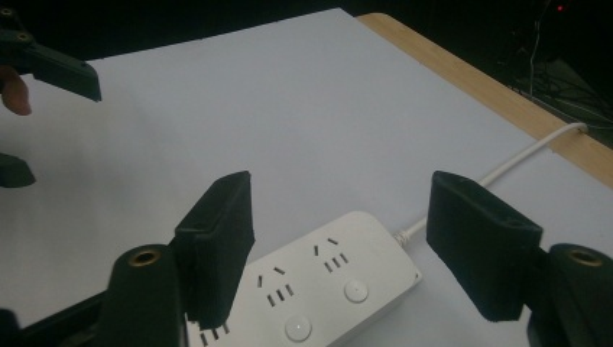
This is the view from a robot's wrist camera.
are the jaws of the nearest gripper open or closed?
open

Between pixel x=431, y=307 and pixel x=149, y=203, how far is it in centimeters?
Looks like 23.8 cm.

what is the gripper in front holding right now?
it isn't holding anything; there's a gap between its jaws.

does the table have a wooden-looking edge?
yes, there's a light wood-coloured edge along the table.

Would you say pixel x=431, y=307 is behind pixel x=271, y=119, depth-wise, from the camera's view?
no

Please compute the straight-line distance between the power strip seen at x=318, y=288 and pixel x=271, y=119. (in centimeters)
~20.3 cm

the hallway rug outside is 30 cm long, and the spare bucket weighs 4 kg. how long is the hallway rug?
30 cm

